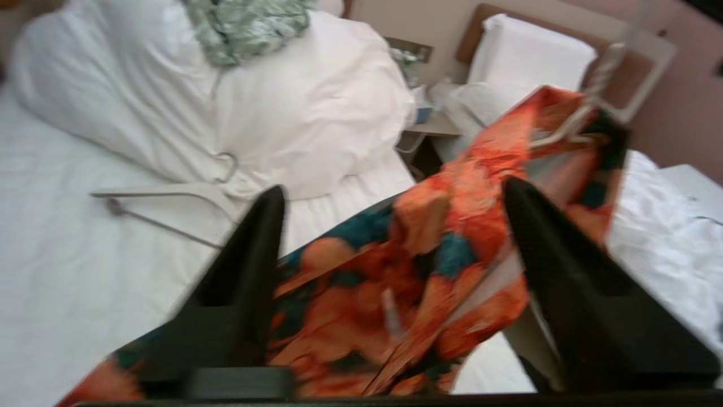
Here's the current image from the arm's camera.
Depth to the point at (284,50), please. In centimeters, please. The depth is 93.3 centimeters.
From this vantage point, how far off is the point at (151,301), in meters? Roughly 0.721 meters.
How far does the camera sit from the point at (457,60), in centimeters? It's about 189.0 centimeters away.
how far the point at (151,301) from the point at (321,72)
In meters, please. The distance is about 0.700 meters.
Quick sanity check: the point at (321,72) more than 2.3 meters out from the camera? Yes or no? no
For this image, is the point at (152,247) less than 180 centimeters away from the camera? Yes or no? yes
